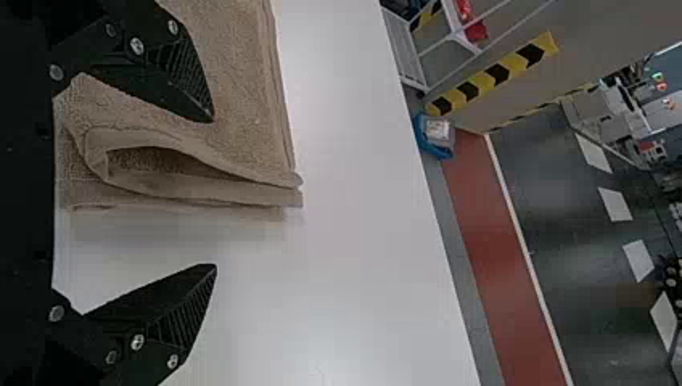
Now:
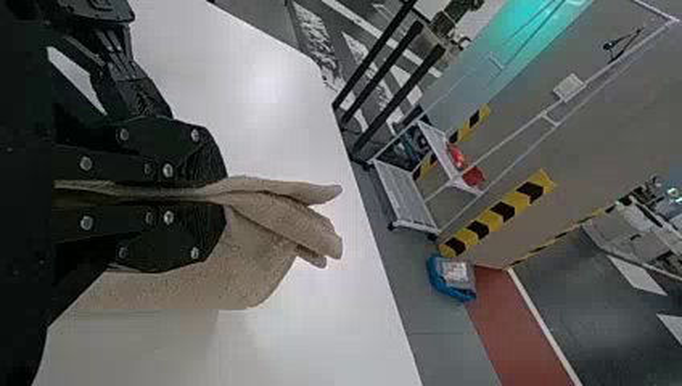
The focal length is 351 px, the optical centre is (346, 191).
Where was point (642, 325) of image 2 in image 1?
[582, 194]
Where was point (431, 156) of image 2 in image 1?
[434, 5]
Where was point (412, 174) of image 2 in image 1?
[409, 24]
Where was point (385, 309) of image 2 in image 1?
[402, 129]
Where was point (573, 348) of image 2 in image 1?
[523, 206]
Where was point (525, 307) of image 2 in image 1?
[492, 170]
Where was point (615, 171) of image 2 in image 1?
[621, 41]
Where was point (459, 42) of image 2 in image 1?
out of view
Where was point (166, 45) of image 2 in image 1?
out of view
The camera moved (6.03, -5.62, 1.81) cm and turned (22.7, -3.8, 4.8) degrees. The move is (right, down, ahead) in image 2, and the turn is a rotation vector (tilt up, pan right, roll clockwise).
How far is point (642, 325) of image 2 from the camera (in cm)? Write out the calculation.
In image 1: (582, 194)
Lens distortion: small
Corrected for the turn = (582, 194) rotated by (-22.7, 3.8, -4.8) degrees = (644, 321)
Shift in y = 321 - 325 = -4 px, too small to triangulate
Depth ~ 408.9 cm
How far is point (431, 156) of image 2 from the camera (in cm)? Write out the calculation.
In image 1: (434, 5)
Lens distortion: small
Corrected for the turn = (434, 5) rotated by (-22.7, 3.8, -4.8) degrees = (439, 151)
Shift in x = 439 - 431 = 8 px, too small to triangulate
Depth ~ 255.7 cm
